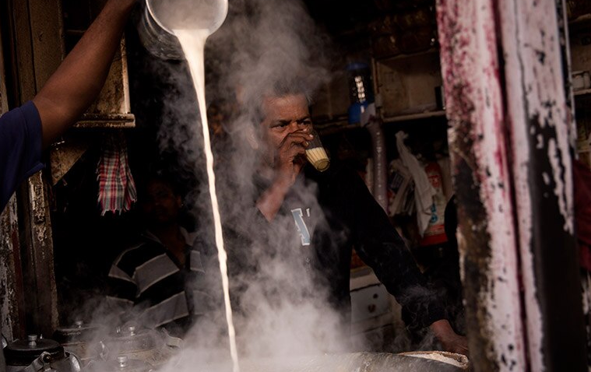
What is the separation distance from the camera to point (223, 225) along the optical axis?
9.10ft

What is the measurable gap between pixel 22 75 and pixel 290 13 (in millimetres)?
2570

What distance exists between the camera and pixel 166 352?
6.36 ft

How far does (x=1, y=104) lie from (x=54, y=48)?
33 centimetres

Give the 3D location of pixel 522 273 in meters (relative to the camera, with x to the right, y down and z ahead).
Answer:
(0.33, 0.13, 0.89)

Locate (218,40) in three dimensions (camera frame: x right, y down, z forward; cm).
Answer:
(-46, -86, 355)

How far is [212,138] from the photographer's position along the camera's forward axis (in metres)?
3.49

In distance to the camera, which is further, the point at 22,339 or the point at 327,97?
the point at 327,97

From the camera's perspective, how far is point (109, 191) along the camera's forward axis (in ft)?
9.19

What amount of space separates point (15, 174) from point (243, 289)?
1368 mm

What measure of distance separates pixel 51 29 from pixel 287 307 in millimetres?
1559

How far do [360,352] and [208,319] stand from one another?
169 centimetres

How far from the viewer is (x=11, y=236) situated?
2.49 meters

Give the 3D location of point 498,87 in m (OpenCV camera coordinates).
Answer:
(0.30, -0.14, 0.89)

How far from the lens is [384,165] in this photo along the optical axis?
485 cm

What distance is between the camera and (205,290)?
3804mm

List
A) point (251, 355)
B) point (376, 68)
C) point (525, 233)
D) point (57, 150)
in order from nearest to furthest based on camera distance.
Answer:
point (525, 233)
point (251, 355)
point (57, 150)
point (376, 68)

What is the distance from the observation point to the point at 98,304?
3816 mm

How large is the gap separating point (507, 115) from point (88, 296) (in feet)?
11.8

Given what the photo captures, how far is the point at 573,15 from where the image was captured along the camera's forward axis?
3.89 m

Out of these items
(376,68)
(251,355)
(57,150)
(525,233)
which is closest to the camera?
(525,233)
